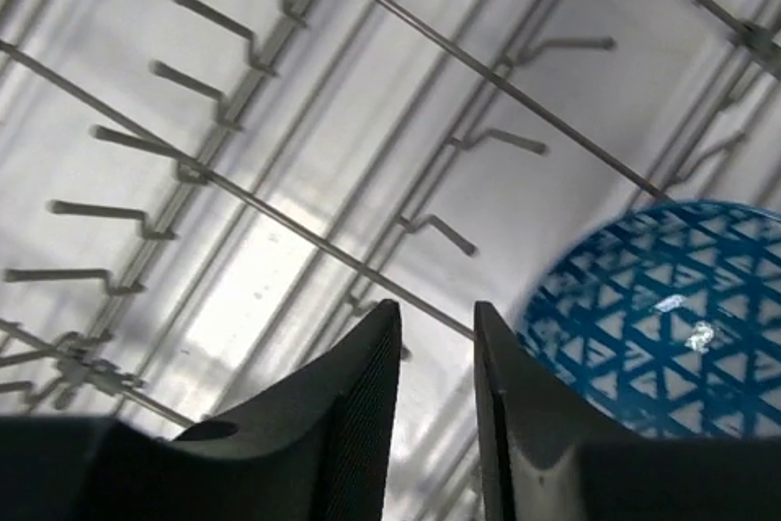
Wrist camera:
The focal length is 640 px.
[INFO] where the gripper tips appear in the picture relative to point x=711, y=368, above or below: above
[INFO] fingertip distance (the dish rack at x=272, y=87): 21.1 centimeters
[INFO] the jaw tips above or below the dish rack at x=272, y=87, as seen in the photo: below
